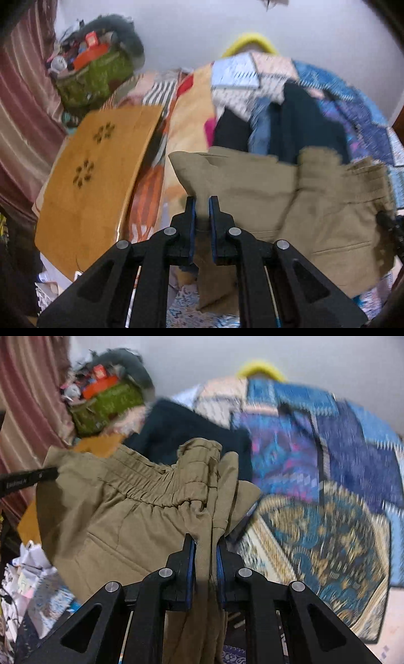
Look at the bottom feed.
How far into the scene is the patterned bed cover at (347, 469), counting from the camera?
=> About 0.224 metres
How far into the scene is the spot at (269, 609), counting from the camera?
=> About 0.053 metres
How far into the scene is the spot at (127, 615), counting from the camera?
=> About 0.060 metres
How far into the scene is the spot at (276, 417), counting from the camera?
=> About 0.333 metres
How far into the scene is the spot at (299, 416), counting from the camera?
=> About 0.297 metres
